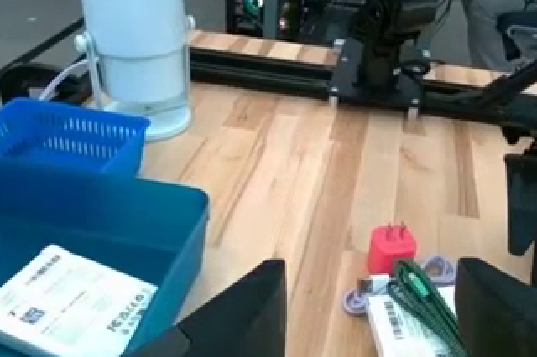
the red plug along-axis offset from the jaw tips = 318 mm.
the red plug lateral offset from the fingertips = 44 mm to the right.
